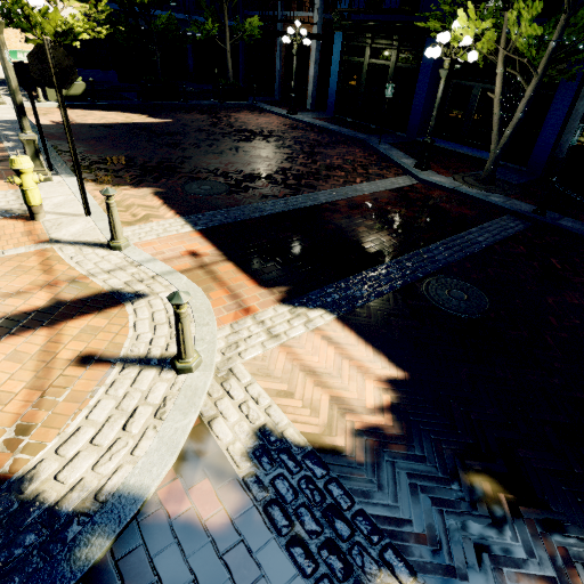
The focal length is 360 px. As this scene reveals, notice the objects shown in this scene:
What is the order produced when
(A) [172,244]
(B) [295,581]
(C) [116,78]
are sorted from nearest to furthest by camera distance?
(B) [295,581] → (A) [172,244] → (C) [116,78]

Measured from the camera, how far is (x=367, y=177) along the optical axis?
9.78 meters

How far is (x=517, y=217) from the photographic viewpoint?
8.00 m

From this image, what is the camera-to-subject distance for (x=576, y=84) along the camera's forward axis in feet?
31.2

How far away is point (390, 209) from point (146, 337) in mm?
5806

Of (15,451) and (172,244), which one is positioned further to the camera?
(172,244)

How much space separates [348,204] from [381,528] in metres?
6.40

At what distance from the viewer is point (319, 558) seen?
2514 mm

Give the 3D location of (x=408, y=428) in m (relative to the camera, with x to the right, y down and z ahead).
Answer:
(1.08, 1.24, 3.35)

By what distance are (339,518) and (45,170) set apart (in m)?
7.89

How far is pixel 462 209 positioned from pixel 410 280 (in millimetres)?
3947

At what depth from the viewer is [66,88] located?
5.18 m

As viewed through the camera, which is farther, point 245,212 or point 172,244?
point 245,212

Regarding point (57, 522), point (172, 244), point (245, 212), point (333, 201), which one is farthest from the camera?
point (333, 201)

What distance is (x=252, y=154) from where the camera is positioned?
35.4 ft

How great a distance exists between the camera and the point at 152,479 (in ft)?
9.37

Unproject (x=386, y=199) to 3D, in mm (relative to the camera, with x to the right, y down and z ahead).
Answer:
(2253, -2226, 8396)

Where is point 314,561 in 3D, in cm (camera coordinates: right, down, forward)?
(16, 175, 250)

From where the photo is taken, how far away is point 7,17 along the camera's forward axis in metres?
12.3

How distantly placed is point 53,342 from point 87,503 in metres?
1.89

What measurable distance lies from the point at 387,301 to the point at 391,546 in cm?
296

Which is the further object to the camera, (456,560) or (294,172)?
(294,172)

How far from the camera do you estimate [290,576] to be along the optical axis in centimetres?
243
